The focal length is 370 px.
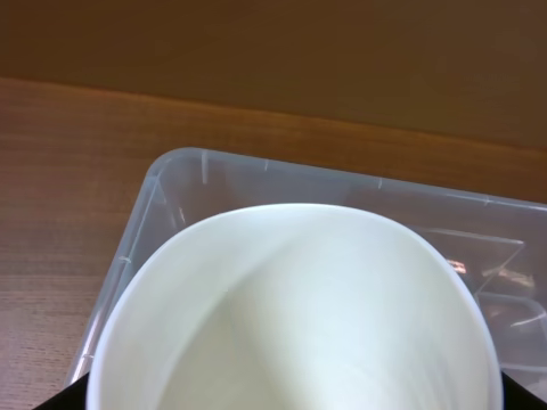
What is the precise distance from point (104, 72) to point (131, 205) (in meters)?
0.184

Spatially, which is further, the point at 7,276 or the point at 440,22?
the point at 440,22

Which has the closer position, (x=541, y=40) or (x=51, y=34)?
(x=541, y=40)

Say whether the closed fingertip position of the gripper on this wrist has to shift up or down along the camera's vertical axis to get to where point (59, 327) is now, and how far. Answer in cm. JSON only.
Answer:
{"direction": "down", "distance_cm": 6.5}

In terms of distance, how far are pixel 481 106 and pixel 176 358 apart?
483 millimetres

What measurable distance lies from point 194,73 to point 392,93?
0.786ft

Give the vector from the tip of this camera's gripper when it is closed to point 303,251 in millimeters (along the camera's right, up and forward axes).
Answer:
(3, 21, 13)

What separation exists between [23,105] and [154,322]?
1.549 ft

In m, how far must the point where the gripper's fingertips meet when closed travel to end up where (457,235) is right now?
0.233

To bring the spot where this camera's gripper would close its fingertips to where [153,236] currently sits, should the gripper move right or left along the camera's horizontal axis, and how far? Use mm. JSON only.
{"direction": "left", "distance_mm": 79}

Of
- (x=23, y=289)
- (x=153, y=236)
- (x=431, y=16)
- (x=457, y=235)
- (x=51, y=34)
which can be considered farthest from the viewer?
(x=51, y=34)

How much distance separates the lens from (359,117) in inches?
18.79

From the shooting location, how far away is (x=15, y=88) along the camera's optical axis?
464mm

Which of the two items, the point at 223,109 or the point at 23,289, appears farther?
the point at 223,109

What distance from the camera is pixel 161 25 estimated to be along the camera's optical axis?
15.81 inches

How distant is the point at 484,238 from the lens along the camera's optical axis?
28.0 centimetres

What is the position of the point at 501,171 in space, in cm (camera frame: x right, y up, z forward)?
(30.0, 4.4, 46.2)

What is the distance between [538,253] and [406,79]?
239 mm

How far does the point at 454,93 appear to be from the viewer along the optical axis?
433 mm

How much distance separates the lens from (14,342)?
11.88 inches

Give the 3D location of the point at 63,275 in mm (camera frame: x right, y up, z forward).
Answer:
(-183, -61, 336)

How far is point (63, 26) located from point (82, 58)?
0.125 feet

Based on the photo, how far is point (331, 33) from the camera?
1.272ft

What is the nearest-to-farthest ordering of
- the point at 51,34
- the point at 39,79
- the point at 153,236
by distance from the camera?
the point at 153,236 < the point at 51,34 < the point at 39,79

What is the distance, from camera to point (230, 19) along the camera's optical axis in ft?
1.274

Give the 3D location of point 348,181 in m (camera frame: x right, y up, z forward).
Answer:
(0.052, 0.016, 0.254)

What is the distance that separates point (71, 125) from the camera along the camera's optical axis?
0.437 m
